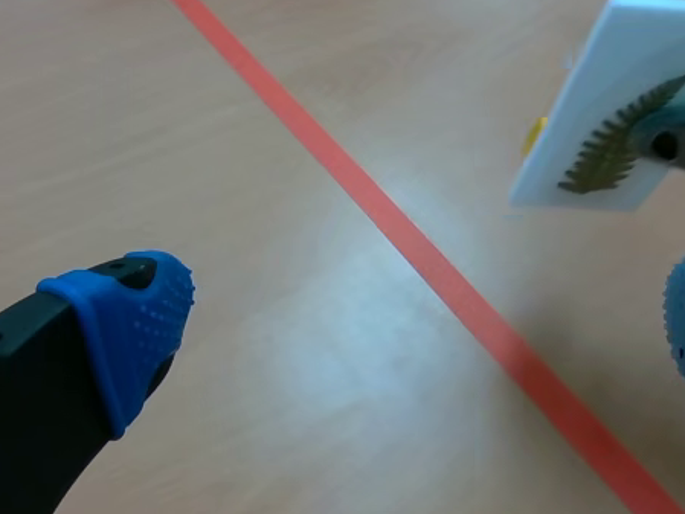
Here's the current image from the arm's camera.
nearer the camera? the point at 652,147 or the point at 61,324 Answer: The point at 61,324
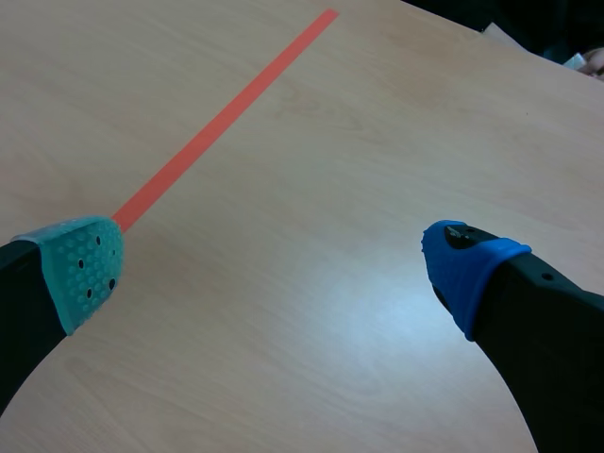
nearer the camera? the point at 576,207 or the point at 464,357 Answer: The point at 464,357
